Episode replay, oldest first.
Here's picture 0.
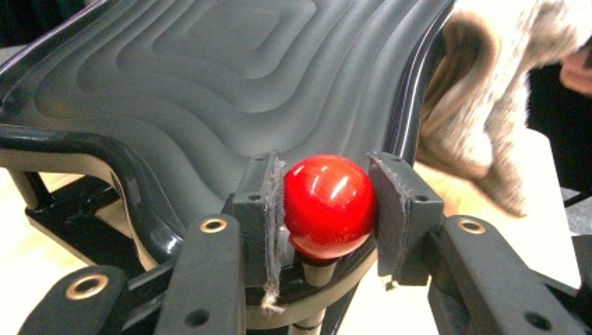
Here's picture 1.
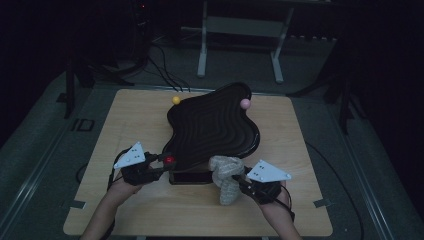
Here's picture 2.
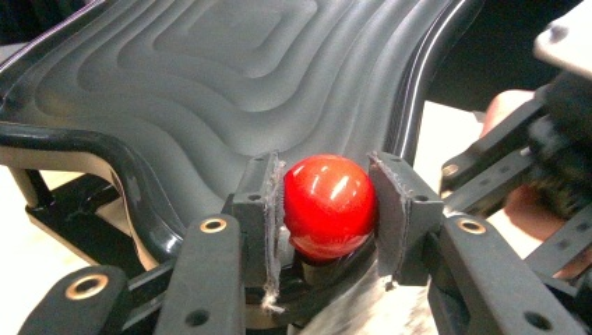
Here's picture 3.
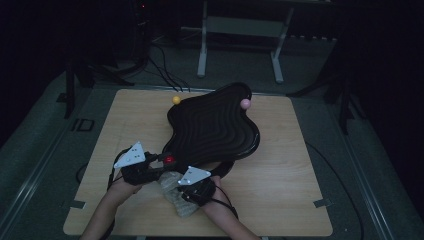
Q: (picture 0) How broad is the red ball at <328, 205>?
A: 28 mm
